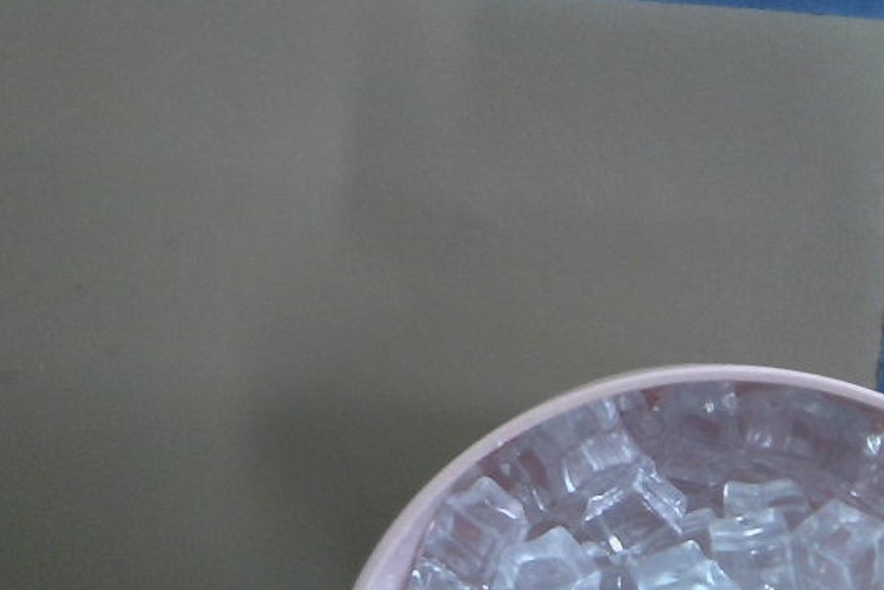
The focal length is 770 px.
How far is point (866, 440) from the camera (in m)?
0.209
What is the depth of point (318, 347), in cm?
29.3
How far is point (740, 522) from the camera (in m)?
0.225
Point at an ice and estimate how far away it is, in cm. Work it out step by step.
Pixel: (548, 579)
Endpoints: (495, 575), (598, 575)
Span in the image = 598 - 495 = 103 px
Real span ≈ 3.1 cm
Distance = focal length × real span / span in the image = 770 × 3.1 / 103 = 23.2 cm
